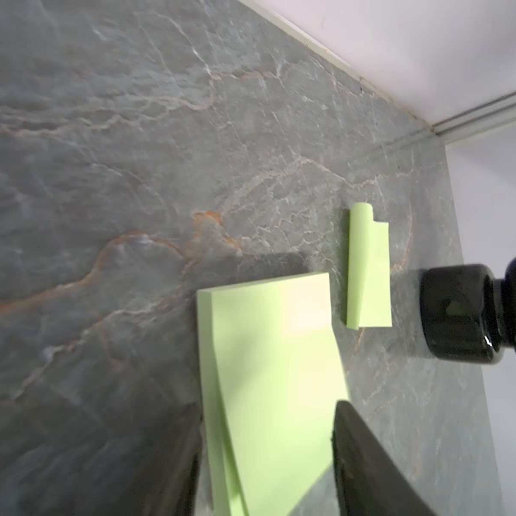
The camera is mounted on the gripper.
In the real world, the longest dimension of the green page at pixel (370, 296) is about 0.072 m.
